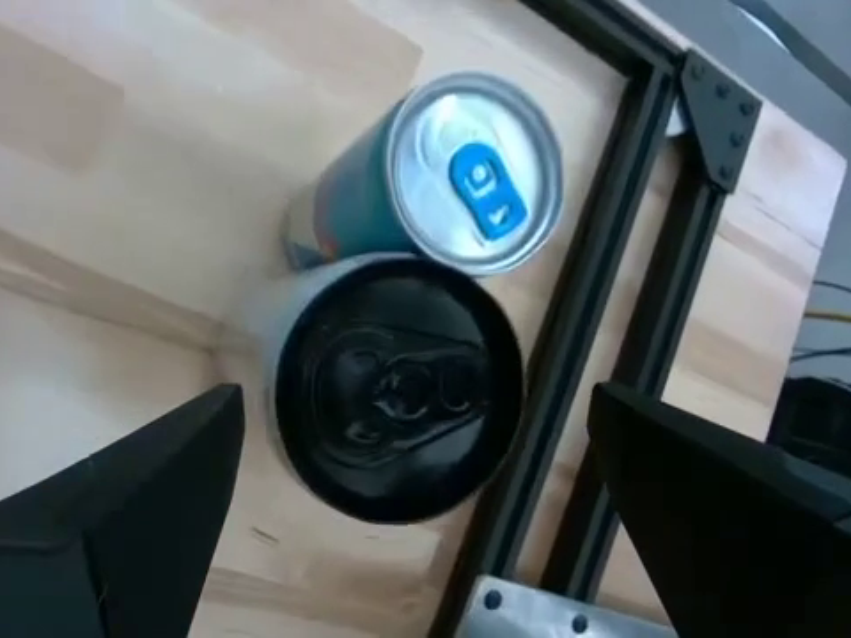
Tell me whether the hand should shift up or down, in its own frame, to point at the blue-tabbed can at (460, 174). up
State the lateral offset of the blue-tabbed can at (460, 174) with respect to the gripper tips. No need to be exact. 1 centimeter to the right
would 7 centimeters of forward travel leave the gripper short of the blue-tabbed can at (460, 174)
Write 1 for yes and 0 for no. 0
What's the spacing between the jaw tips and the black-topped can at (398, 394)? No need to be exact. around 1 centimeter
